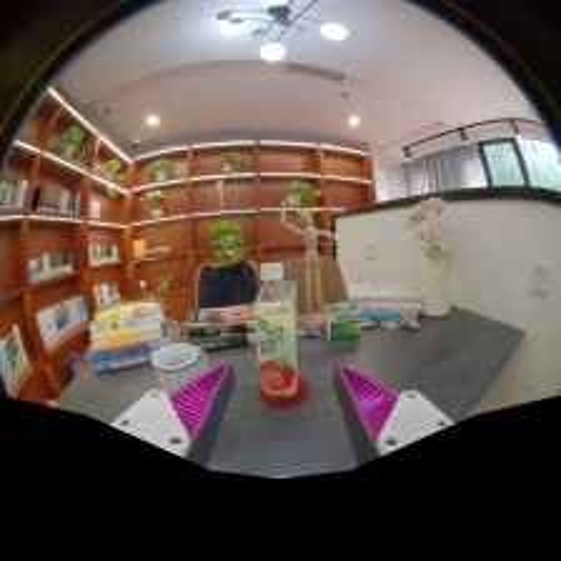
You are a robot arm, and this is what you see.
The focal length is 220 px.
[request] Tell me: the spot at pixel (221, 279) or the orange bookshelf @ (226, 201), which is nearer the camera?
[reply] spot at pixel (221, 279)
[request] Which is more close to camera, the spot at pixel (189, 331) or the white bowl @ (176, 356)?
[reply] white bowl @ (176, 356)
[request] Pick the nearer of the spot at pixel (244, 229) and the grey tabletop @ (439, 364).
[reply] grey tabletop @ (439, 364)
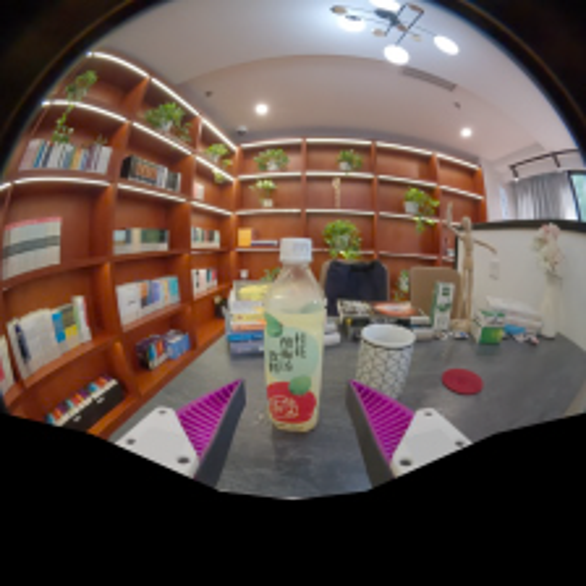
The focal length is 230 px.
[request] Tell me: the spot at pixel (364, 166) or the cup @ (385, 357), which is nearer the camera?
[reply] cup @ (385, 357)
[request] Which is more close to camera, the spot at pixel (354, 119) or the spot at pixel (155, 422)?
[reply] spot at pixel (155, 422)
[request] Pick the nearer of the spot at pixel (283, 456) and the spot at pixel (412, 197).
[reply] spot at pixel (283, 456)
